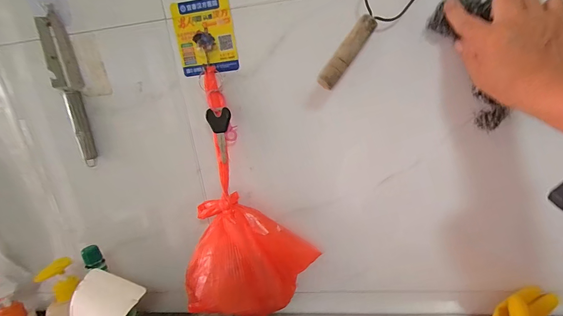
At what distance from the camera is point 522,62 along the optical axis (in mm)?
256

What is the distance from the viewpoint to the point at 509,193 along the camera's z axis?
355mm

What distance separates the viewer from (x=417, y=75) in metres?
0.352

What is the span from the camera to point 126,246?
52.5cm

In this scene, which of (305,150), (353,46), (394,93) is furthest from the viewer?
(305,150)

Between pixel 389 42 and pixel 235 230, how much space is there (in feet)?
0.963

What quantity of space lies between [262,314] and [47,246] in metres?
0.440

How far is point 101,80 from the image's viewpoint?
43.0 centimetres

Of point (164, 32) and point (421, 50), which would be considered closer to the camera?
point (421, 50)

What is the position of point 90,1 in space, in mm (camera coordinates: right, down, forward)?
(-236, -194, 408)

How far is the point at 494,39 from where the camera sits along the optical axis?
268mm

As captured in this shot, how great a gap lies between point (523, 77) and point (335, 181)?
0.231 metres

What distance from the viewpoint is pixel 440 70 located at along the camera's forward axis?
34.2 centimetres

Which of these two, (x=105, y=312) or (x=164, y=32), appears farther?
(x=164, y=32)

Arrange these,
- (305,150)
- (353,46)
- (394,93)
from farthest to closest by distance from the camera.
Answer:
1. (305,150)
2. (394,93)
3. (353,46)

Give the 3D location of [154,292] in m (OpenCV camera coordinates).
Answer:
(-0.211, 0.227, 0.524)

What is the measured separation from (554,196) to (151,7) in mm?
466

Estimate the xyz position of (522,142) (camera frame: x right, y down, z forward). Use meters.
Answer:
(0.276, -0.017, 0.329)

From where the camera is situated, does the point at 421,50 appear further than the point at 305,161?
No

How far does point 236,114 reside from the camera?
0.402 metres

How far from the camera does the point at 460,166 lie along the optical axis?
365 millimetres

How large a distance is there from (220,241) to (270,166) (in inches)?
4.56

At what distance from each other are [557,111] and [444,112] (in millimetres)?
122
